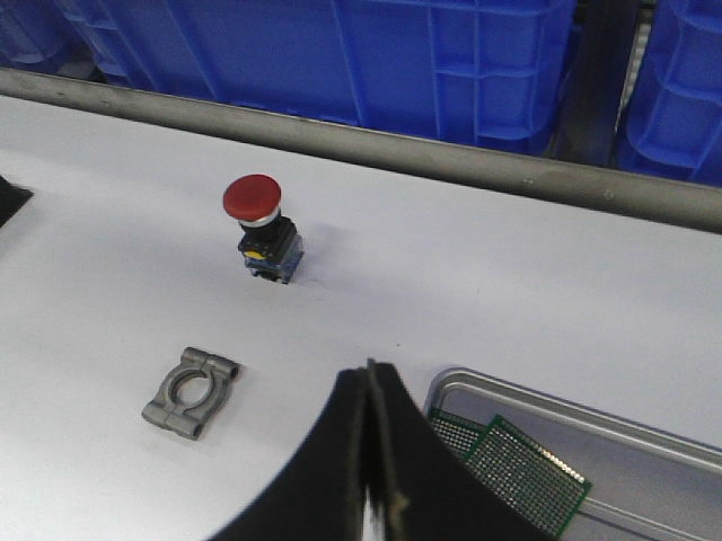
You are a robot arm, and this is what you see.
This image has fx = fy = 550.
What's the camera's distance to the surface at (204, 467)? In centimetres, please. Number only. 33.1
Which is nearest the camera out of the surface at (627, 307) and the surface at (337, 440)? surface at (337, 440)
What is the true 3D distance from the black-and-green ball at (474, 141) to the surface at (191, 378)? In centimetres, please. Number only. not in frame
Does this frame include the tray? Reply YES or NO. YES
